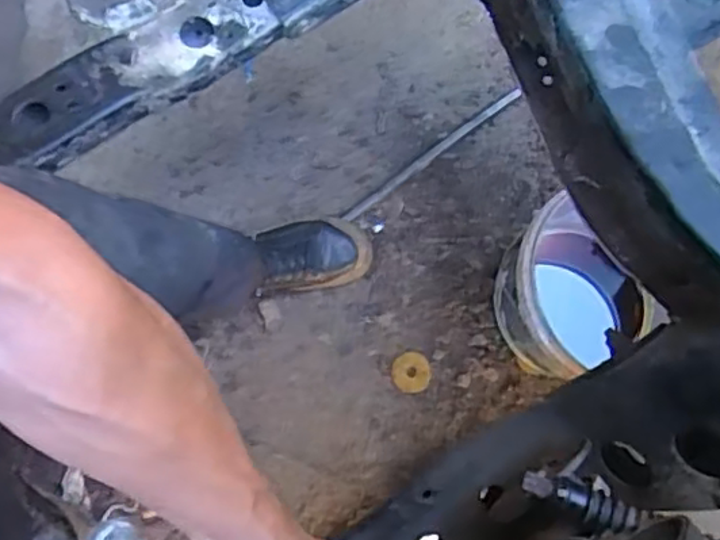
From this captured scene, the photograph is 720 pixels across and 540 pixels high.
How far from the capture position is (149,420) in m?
0.330

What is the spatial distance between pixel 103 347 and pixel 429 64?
1.060 metres

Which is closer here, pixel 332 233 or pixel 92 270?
pixel 92 270

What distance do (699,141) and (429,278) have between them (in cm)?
61.5

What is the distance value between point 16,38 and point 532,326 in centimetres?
95.2

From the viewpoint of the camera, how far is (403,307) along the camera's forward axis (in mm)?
1187

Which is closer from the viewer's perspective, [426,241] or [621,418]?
[621,418]

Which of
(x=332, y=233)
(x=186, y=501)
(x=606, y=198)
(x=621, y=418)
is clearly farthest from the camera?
(x=332, y=233)

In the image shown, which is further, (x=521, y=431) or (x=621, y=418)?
(x=521, y=431)

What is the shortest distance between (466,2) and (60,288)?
114.4cm

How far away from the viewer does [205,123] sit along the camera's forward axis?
1.233 m

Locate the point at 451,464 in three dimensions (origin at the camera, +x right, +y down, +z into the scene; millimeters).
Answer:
(95, 199, 808)

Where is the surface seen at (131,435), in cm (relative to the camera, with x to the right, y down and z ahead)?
(-9.5, 6.8, 32.9)

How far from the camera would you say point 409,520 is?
0.802 m

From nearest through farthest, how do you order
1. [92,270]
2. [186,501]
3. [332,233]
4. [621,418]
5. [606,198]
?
[92,270] → [186,501] → [621,418] → [606,198] → [332,233]

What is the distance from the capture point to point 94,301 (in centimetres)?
29.7

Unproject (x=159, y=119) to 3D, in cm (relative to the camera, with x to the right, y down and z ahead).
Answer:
(-32.9, -24.6, 122.9)

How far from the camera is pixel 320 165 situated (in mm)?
1227

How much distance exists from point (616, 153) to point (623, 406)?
23.0 cm

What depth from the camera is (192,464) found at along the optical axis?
0.359 m

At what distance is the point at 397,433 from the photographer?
114.5cm

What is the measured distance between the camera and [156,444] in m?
0.341

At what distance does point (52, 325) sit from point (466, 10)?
3.755 feet
